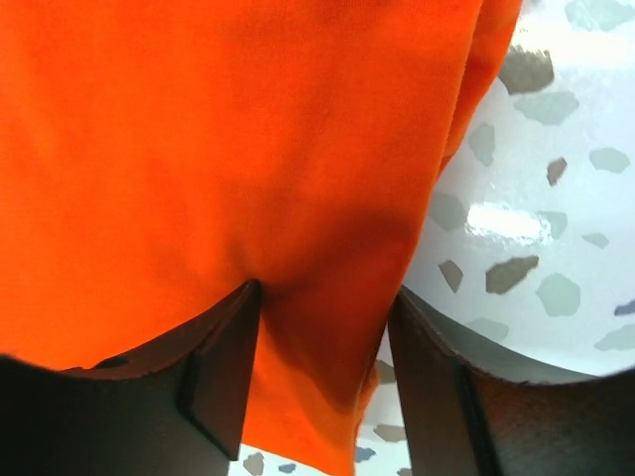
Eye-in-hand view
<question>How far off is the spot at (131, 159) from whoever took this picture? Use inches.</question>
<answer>That's 5.4 in.</answer>
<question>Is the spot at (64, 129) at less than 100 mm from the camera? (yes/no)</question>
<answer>No</answer>
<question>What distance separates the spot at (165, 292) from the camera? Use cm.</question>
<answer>It's about 15.7 cm away.</answer>
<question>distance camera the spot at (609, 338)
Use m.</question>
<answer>About 0.143 m.</answer>
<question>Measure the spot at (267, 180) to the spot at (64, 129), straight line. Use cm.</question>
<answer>About 7.7 cm, straight-line.</answer>
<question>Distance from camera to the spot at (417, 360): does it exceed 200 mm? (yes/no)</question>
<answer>No</answer>
